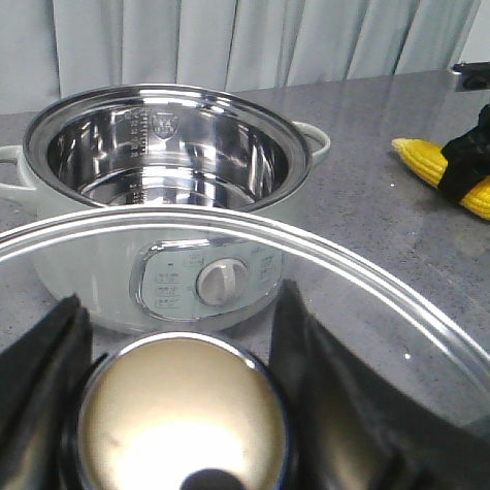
gripper opening for the round lid knob (centimetres): 4
estimated depth of the pot at pixel column 148, row 143 (centimetres): 52
the round lid knob camera distance (centimetres): 35
